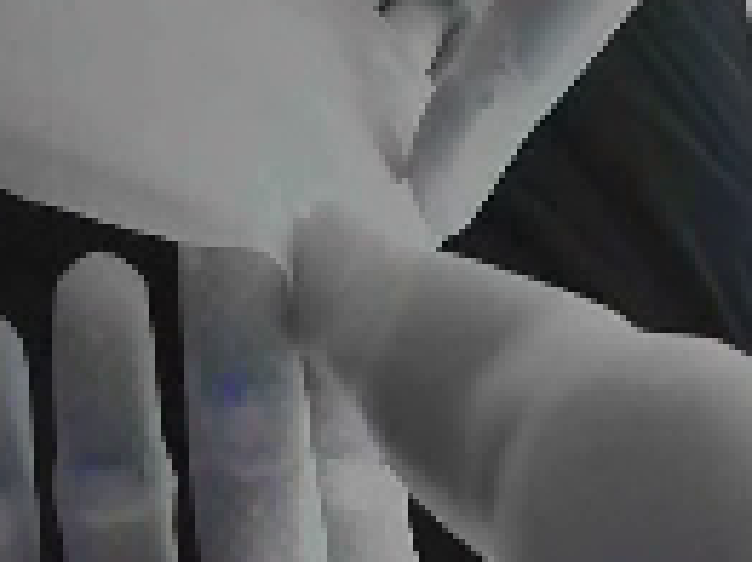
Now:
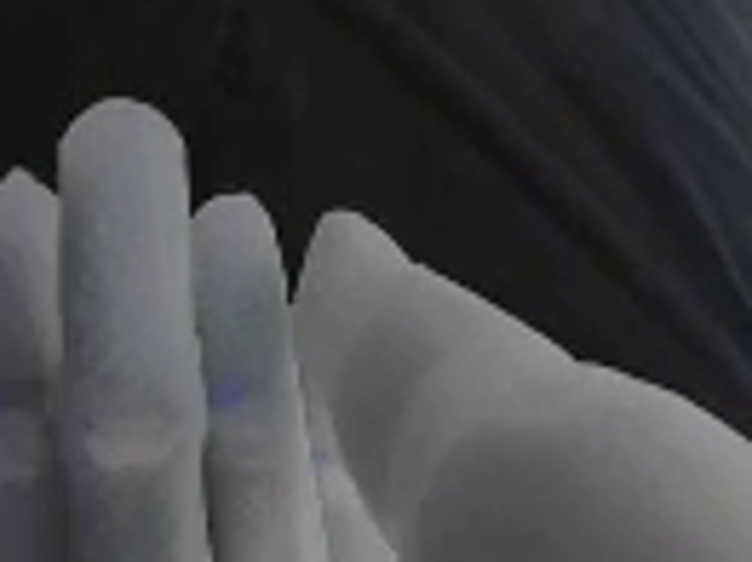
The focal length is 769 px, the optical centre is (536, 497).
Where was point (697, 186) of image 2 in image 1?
[691, 235]
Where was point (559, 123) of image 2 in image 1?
[553, 177]
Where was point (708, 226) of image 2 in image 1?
[703, 277]
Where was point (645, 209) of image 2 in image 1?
[640, 263]
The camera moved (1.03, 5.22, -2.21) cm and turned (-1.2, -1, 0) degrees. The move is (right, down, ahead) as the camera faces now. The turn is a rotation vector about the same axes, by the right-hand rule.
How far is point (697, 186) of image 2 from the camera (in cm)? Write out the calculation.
In image 1: (691, 235)
Lens distortion: too large to triangulate
Depth by eye ≈ 141.8 cm
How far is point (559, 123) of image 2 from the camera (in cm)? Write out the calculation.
In image 1: (553, 177)
Lens distortion: too large to triangulate
Depth by eye ≈ 113.2 cm
